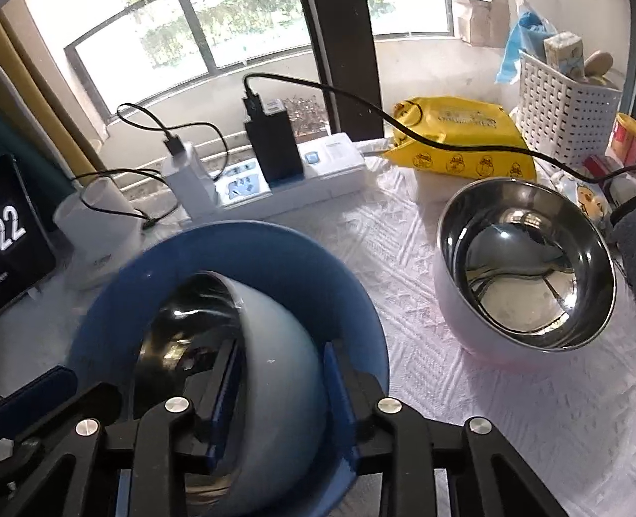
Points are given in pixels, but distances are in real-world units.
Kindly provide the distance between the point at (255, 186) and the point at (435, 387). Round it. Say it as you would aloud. nine inches
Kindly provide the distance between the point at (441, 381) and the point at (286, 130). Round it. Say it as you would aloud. nine inches
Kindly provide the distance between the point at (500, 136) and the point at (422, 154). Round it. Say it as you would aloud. three inches
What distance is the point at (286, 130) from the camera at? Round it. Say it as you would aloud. nine inches
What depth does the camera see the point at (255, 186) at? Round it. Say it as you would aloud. eleven inches
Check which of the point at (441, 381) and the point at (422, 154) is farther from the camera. the point at (422, 154)
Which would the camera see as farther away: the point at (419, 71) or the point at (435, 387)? the point at (419, 71)
